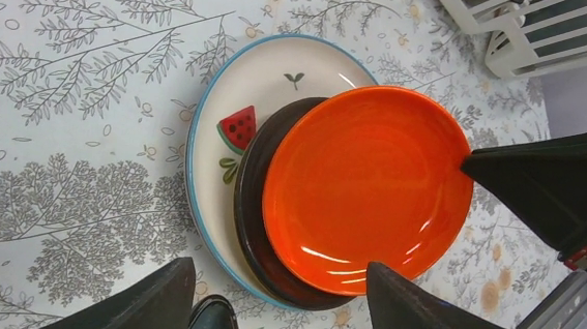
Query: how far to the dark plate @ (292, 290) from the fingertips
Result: 5.1 inches
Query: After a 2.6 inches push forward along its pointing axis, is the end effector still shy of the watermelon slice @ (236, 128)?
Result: yes
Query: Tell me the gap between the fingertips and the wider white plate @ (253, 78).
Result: 7.1 inches
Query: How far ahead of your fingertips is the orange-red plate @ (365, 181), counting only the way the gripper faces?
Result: 4.9 inches
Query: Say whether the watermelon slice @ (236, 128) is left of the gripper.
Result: yes
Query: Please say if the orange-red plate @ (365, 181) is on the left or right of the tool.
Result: right
